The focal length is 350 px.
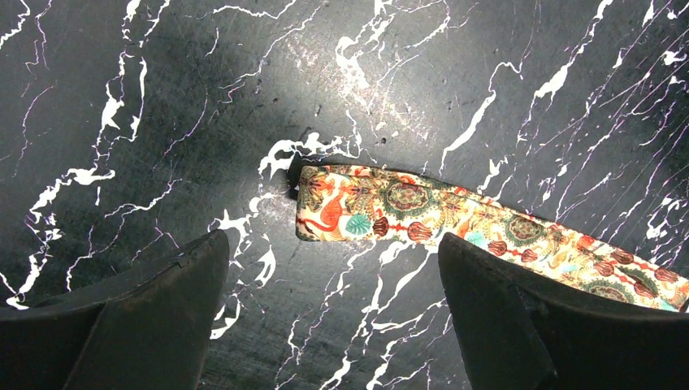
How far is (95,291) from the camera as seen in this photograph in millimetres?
83

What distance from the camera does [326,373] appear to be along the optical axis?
27.8cm

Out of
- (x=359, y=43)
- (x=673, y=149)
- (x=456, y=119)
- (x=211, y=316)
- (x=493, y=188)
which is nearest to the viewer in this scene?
(x=211, y=316)

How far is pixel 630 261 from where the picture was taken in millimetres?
296

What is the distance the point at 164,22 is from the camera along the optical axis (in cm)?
17.5

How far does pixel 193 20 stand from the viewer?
17.8 cm

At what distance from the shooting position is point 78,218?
0.197 meters

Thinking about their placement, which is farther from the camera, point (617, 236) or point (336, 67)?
point (617, 236)

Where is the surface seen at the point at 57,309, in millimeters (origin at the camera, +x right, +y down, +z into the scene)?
(-54, 21, 66)

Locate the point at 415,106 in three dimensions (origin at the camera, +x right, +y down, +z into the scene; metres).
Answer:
(0.049, -0.058, 0.221)

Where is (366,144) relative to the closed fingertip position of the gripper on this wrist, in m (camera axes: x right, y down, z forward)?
(0.021, -0.052, 0.073)

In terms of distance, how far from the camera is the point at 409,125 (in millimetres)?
225

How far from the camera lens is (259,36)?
0.615 feet

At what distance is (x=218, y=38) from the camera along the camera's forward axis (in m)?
0.183

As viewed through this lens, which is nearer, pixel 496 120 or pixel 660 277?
pixel 496 120

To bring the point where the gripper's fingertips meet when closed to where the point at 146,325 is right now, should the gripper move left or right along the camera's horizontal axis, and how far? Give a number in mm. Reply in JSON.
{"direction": "left", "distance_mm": 45}

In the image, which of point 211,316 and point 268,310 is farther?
point 268,310

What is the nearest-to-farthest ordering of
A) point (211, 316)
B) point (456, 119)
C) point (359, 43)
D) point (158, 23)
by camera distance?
1. point (211, 316)
2. point (158, 23)
3. point (359, 43)
4. point (456, 119)

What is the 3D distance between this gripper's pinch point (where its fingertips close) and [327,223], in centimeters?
4.1

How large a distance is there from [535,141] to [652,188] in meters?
0.138

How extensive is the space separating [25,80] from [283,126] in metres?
0.127

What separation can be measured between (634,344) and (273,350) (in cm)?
24.4

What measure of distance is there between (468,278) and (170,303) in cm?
9.2

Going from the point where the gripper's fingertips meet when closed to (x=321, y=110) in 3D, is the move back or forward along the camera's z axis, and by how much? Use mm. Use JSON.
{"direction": "forward", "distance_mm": 59}

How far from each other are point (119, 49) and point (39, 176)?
81mm

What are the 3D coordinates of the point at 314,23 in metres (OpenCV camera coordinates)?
(-0.013, -0.096, 0.192)

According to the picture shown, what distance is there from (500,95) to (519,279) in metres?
0.177
